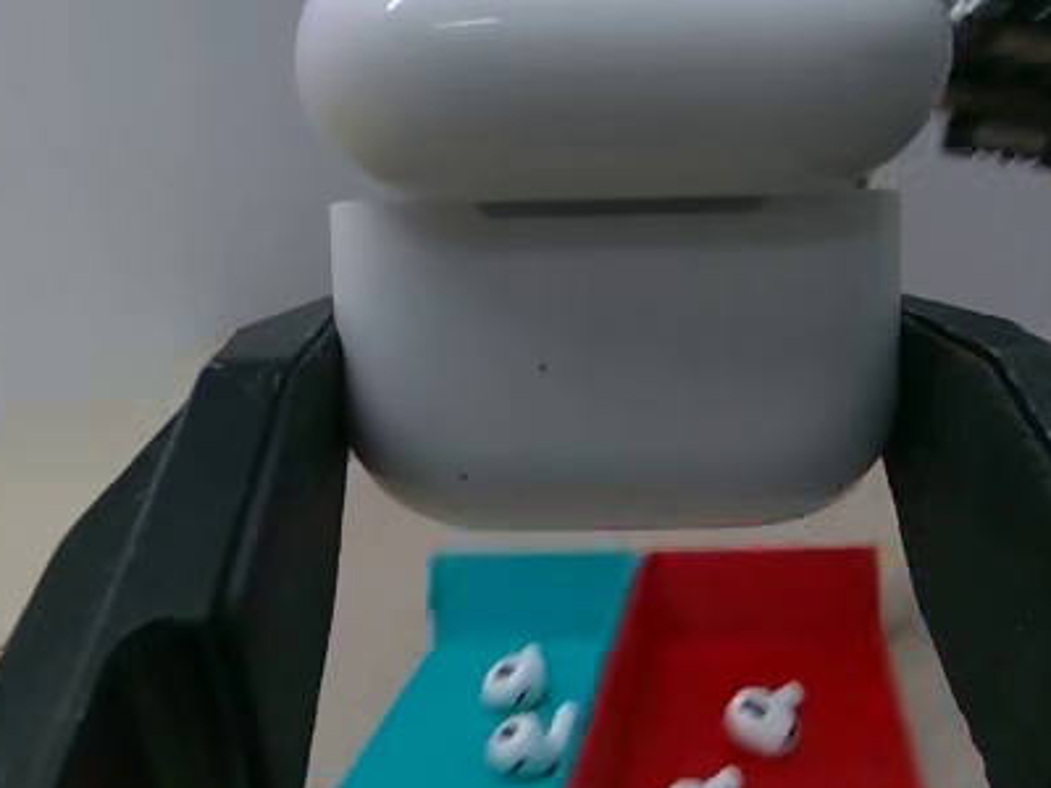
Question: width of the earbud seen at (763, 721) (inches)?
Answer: 0.7 inches

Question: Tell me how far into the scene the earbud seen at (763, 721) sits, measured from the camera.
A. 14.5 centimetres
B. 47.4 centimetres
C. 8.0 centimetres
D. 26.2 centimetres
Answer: D

